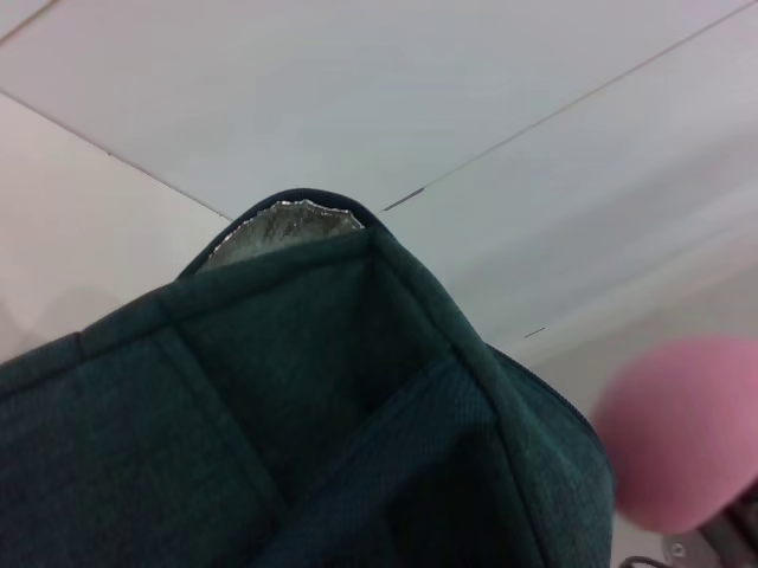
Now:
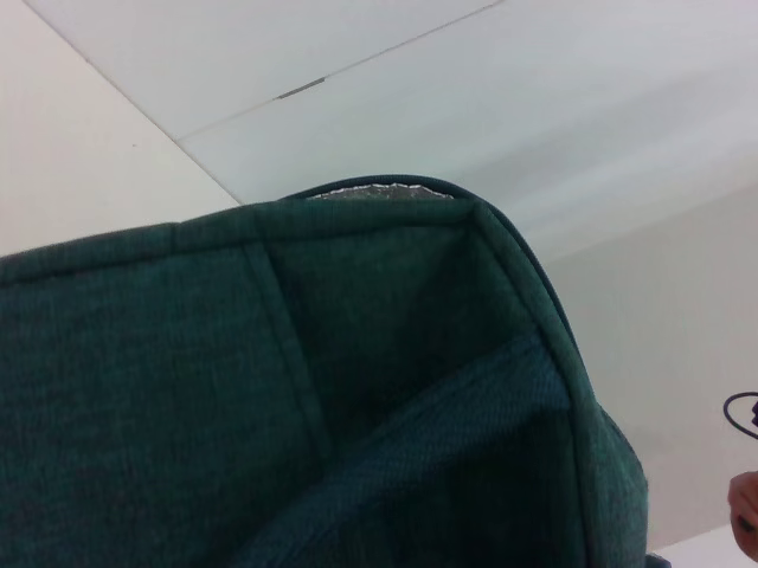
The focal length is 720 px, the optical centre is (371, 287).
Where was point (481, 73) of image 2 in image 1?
[571, 157]
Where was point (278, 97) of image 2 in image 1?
[382, 210]
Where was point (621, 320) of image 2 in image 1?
out of view
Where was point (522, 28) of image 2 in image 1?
[604, 116]
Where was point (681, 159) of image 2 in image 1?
out of view
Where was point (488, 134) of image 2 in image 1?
[591, 202]
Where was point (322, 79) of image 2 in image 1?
[422, 189]
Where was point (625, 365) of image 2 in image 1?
out of view
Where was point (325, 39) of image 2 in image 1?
[415, 161]
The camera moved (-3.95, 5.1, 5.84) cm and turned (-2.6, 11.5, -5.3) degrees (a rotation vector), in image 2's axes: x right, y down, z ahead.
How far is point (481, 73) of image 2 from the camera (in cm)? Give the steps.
Same point in image 1: (571, 157)
Lens distortion: small
With the camera's turn undone = (571, 157) rotated by (2.6, -11.5, 5.3) degrees = (435, 140)
Disparity in y = 140 - 73 = 67 px
Pixels from centre = 140 - 287 = -147 px
Depth = (focal length * move down - pixels from centre * move ahead) / disparity = (720 * 5.1 - (-147) * 5.84) / 67 = (3672 - (-858.48)) / 67 = 4530.48 / 67 = 67.6 cm
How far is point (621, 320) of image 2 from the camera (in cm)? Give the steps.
Same point in image 1: out of view, so can't triangulate
Depth by eye ≈ 156.0 cm
